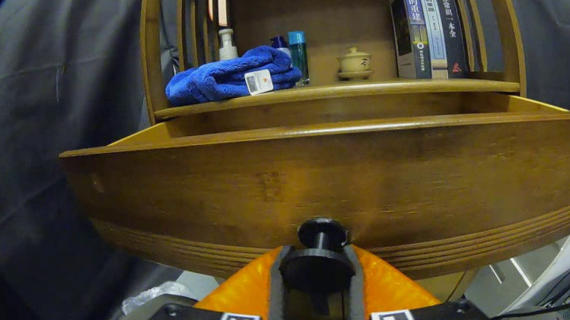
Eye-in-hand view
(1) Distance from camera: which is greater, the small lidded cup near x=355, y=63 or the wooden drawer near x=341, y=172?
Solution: small lidded cup
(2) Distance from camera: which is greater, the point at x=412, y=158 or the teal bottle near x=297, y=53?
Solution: teal bottle near x=297, y=53
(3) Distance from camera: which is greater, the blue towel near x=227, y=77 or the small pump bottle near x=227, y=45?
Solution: small pump bottle
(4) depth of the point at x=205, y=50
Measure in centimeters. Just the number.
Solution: 50.8
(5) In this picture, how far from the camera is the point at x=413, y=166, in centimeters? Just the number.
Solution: 11.7
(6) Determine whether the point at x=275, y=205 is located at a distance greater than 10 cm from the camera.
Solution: yes
